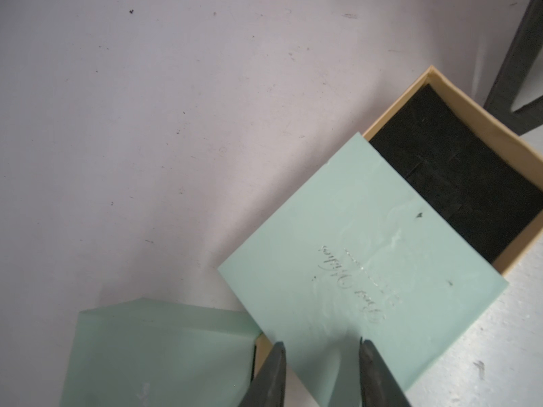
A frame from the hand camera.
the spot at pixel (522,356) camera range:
100 mm
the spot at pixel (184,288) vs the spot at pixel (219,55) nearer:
the spot at pixel (184,288)
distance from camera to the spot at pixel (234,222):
150 mm
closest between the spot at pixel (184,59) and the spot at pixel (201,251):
the spot at pixel (201,251)
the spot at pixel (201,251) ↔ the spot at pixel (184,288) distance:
24 mm
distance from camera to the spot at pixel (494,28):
129 mm
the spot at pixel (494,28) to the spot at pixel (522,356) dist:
183 mm
